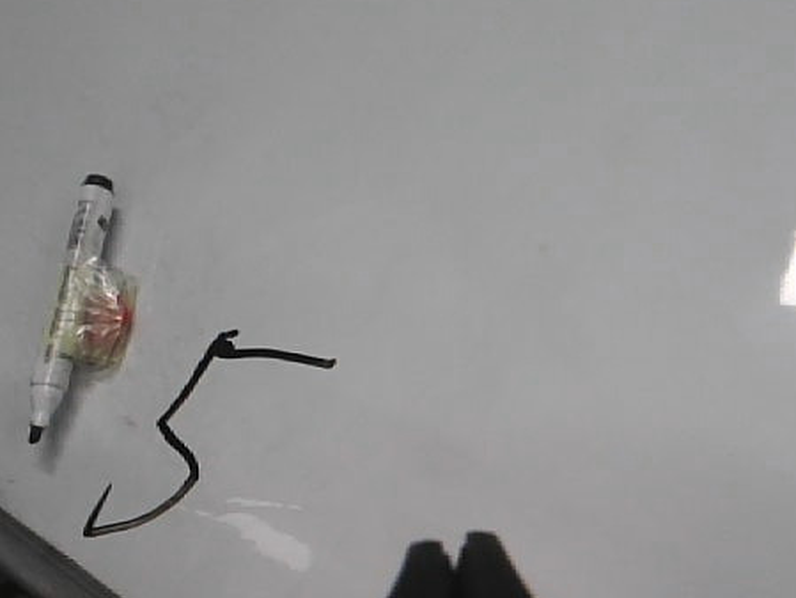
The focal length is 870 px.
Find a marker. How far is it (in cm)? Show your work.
Position in the image: (96, 190)
Edges: (35, 441), (101, 176)
Span in pixels = sqrt((101 - 35)**2 + (441 - 176)**2) = 273 px
Physical span ~ 12.8 cm
Distance = focal length * physical span / span in pixels = 870 * 12.8 / 273 = 40.8 cm
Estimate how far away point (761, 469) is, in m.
0.29
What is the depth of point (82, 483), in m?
0.40
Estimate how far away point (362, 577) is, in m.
0.34
